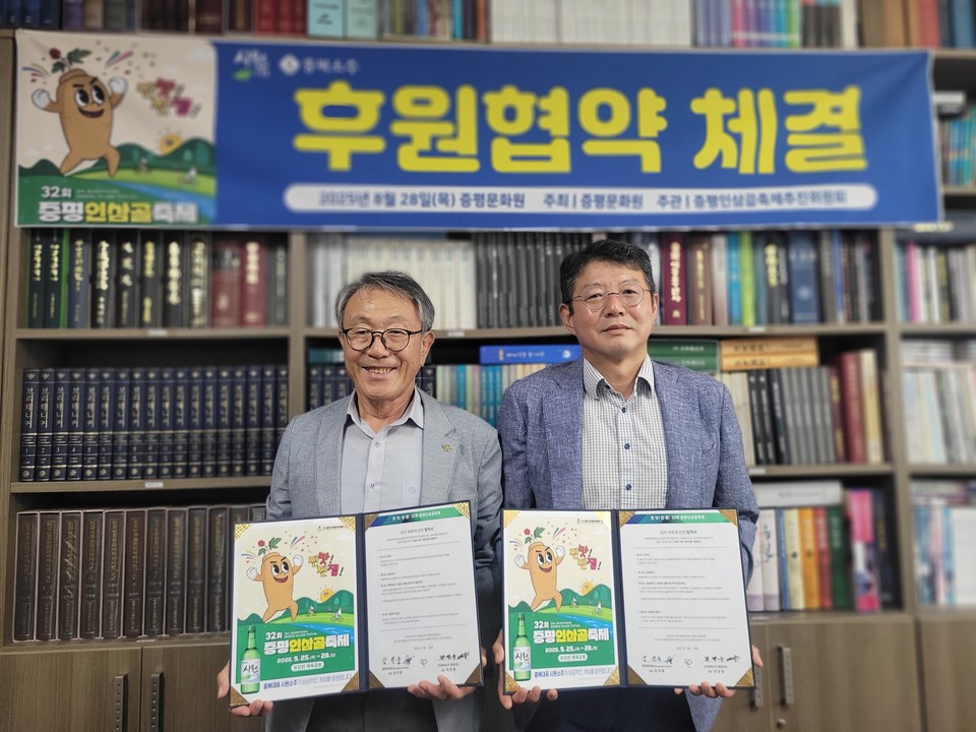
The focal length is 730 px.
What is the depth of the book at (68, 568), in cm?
196.5
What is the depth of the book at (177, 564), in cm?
198.4
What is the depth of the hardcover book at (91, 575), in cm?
196.9
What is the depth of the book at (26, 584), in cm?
195.7
